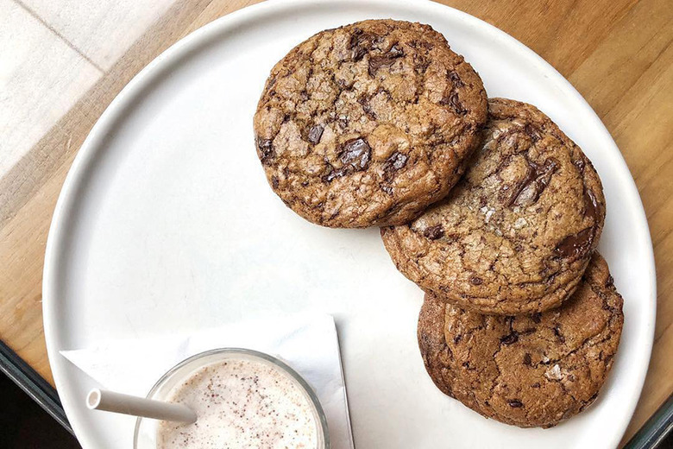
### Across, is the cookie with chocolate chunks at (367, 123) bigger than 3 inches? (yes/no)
yes

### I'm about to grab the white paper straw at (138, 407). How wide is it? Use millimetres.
Probably around 7 millimetres.

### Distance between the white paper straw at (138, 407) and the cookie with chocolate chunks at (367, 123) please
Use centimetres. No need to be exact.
About 14 centimetres.

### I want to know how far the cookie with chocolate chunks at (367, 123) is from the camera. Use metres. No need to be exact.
Maybe 0.39 metres.

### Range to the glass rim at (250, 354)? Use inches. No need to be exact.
About 16 inches.

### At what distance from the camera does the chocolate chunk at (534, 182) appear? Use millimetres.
The depth is 390 millimetres.

